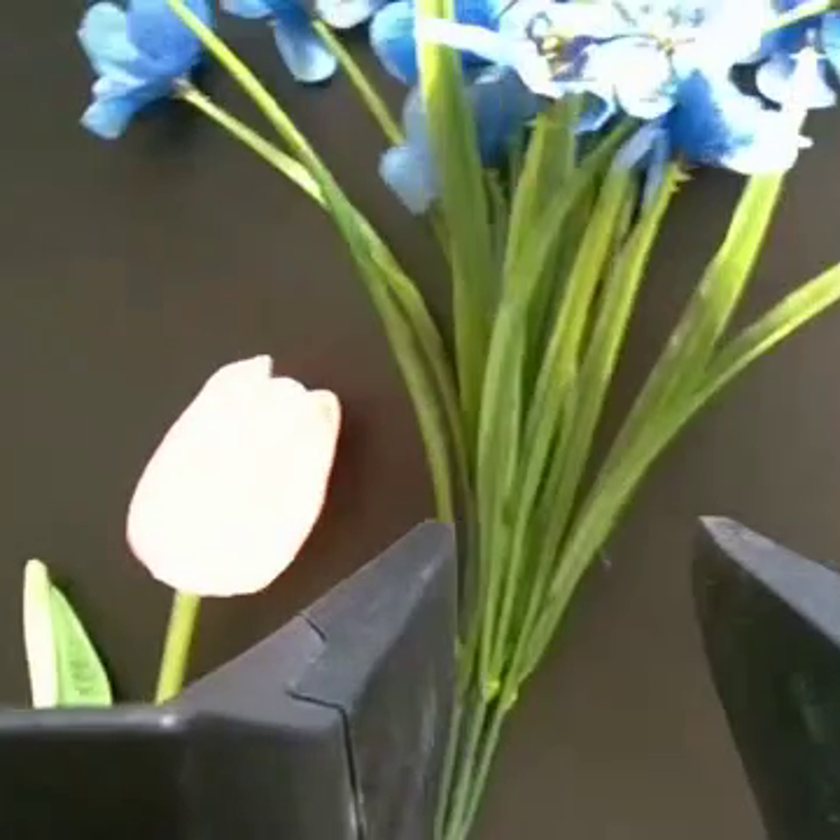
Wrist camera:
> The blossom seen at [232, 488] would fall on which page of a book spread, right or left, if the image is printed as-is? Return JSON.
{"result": "left"}
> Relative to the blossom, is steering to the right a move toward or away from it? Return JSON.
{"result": "away from"}
